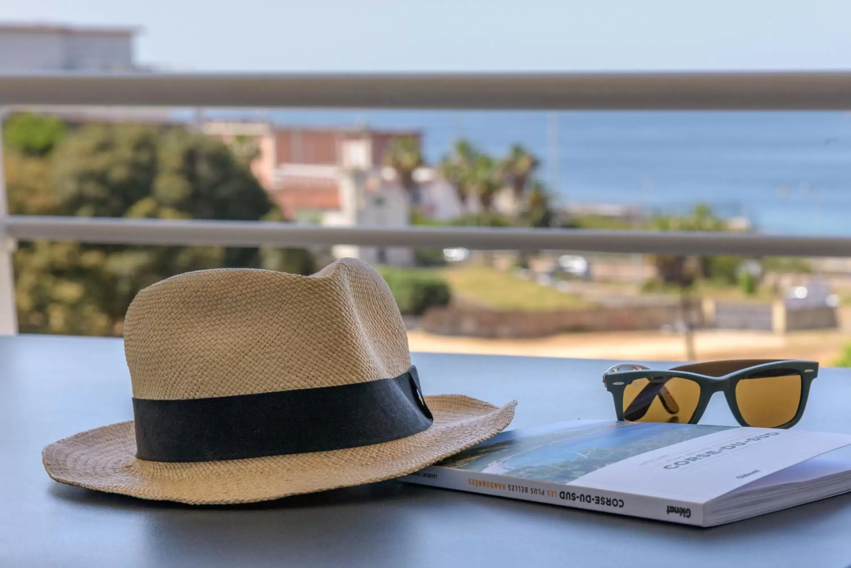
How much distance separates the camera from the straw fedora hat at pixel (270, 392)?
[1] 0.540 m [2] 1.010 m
2
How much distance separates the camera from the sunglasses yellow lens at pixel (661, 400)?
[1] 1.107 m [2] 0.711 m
1
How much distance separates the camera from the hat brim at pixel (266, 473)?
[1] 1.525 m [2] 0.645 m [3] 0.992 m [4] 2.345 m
3
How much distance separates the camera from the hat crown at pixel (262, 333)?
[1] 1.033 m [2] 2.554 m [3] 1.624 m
1
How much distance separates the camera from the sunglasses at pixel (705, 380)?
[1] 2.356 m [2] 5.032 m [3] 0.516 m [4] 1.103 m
4
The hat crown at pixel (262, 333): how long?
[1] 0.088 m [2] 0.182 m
2
